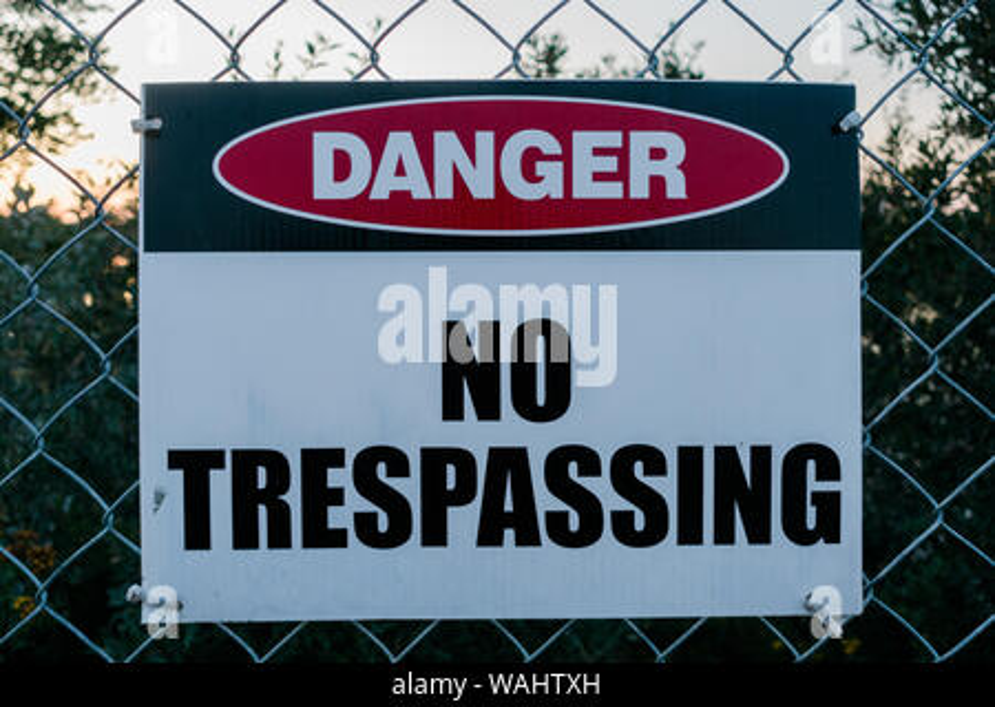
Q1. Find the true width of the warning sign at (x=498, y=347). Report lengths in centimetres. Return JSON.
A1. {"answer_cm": 35.8}

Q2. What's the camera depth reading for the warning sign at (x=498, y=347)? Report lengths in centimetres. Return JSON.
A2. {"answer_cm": 75.3}

